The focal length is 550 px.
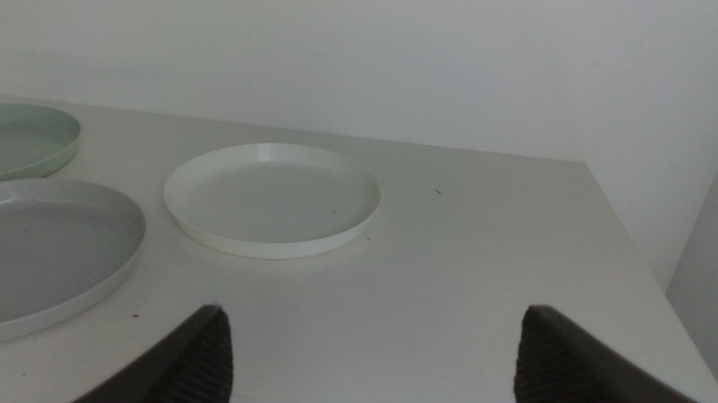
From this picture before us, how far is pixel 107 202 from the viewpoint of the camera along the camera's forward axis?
457 millimetres

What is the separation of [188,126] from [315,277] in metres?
0.317

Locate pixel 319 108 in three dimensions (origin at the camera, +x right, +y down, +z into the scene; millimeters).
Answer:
(-47, -109, 641)

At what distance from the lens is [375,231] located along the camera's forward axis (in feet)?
1.544

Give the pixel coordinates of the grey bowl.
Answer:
[35, 257]

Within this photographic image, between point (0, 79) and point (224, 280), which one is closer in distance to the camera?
point (224, 280)

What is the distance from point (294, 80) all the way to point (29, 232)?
1.049 ft

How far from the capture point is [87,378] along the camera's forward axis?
12.10 inches

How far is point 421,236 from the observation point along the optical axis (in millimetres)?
470

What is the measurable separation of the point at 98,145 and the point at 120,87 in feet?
0.380

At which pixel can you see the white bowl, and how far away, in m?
(273, 199), 0.495 m

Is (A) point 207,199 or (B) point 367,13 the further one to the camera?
(B) point 367,13

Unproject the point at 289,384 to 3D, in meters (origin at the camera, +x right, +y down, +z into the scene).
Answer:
(-0.040, 0.105, 0.318)

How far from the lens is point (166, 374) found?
0.084m

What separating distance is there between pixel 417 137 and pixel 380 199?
0.615 feet

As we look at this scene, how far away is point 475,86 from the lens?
61.2 centimetres

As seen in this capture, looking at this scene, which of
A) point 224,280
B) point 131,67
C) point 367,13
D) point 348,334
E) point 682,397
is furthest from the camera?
point 131,67

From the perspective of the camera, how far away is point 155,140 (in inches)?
23.23

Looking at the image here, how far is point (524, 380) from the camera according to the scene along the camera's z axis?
11.6 centimetres
